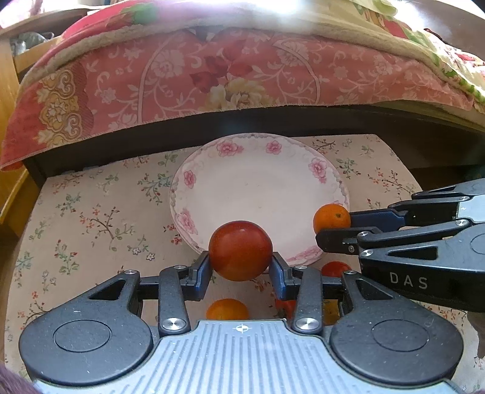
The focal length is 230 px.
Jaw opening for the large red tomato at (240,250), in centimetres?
about 4 cm
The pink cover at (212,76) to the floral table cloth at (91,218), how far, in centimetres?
about 23 cm
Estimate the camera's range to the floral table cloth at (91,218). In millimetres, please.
about 229 mm
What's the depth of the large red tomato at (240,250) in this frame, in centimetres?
about 13 cm
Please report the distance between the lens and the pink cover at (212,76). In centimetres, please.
about 25 cm
